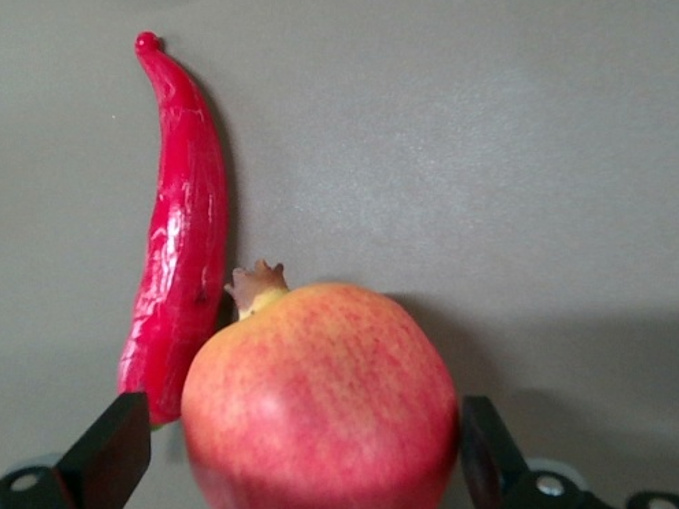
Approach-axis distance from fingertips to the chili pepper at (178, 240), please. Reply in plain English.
0.036m from the fingertips.
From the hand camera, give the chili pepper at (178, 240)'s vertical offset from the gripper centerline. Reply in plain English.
0.046m up in the tool frame.
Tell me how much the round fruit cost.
Can't tell from the photo.
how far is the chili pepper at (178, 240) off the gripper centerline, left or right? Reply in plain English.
Roughly 0.050m left.
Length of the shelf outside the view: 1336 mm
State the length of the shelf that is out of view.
1336 mm
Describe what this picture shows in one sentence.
A red chili pepper and a pomegranate lie on a plain gray surface, with black gripper fingers at the bottom of the view.
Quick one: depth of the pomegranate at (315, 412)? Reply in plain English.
Roughly 0.121m from the viewpoint.
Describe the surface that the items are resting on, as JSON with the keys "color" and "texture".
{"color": "gray", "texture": "smooth"}
